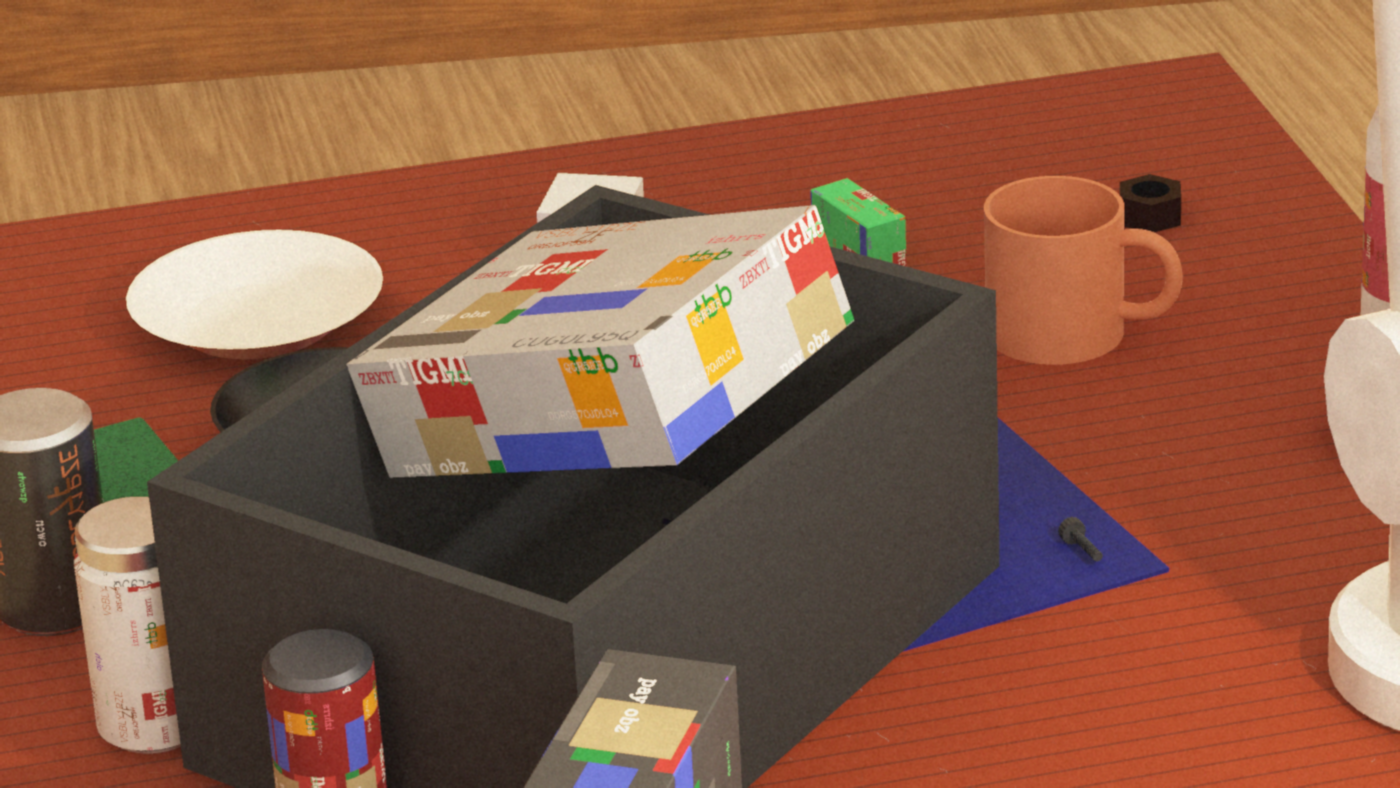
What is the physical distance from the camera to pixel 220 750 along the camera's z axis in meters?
2.108

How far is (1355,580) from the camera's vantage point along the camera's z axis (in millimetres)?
2177

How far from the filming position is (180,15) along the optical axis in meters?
4.687

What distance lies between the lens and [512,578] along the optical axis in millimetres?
2275

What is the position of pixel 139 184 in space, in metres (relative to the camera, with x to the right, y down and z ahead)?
(-0.607, -0.227, 4.497)

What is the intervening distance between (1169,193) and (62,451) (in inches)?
30.45

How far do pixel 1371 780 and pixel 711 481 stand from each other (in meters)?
0.451

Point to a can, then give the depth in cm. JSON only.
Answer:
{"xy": [44, 507], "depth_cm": 221.3}

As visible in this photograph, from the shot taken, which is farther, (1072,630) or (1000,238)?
(1000,238)

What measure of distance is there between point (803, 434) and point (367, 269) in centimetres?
58.2

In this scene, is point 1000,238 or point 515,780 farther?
point 1000,238

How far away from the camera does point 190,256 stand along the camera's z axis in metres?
2.603

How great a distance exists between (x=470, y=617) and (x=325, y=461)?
22.3cm

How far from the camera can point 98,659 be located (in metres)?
2.125

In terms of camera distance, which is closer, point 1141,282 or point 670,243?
point 670,243

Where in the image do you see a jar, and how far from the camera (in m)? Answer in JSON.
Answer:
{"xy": [125, 627], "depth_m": 2.106}

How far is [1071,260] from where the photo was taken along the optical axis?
7.998ft

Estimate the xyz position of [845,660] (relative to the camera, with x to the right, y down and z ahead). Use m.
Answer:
(0.075, 0.138, 2.147)

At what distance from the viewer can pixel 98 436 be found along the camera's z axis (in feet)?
7.800
